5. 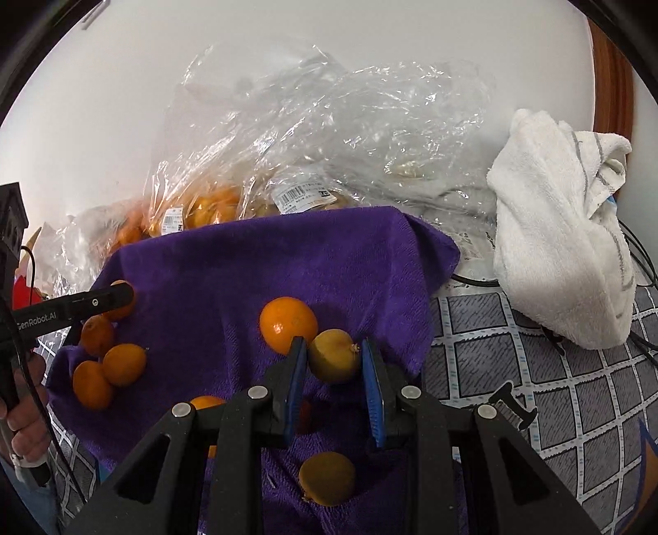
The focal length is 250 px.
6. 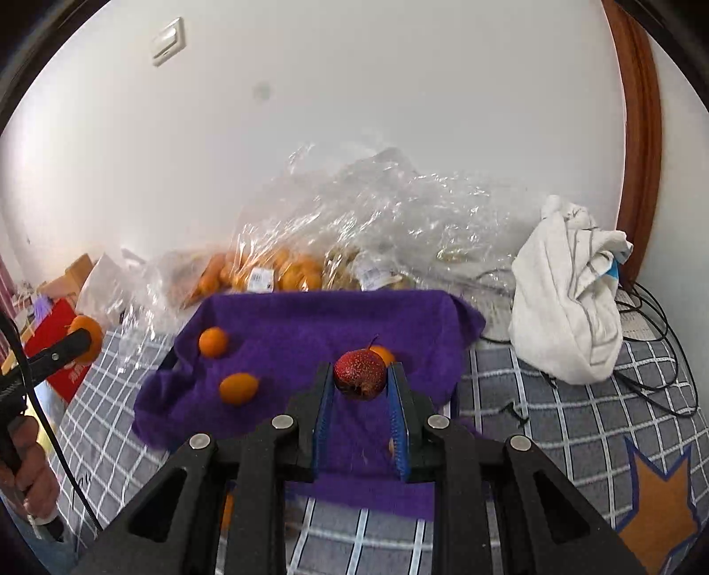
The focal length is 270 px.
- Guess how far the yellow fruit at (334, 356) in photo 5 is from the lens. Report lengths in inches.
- 4.5 inches
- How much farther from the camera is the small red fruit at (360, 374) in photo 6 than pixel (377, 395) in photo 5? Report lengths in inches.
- 1.2 inches
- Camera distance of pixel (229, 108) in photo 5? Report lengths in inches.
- 9.5 inches
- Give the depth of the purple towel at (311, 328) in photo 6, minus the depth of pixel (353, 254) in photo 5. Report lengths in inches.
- 5.7 inches
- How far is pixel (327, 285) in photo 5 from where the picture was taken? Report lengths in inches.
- 6.9 inches
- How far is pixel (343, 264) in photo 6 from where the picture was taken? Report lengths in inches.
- 14.2 inches
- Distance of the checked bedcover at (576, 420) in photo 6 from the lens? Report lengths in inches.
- 6.7 inches
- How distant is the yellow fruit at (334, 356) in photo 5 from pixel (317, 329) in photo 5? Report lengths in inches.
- 1.1 inches
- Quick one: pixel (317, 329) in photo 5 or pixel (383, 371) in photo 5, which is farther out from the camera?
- Pixel (317, 329) in photo 5
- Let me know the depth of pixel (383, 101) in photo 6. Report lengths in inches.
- 12.2 inches
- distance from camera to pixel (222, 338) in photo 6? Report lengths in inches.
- 12.0 inches
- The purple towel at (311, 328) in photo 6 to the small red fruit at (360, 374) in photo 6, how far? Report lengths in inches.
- 8.7 inches
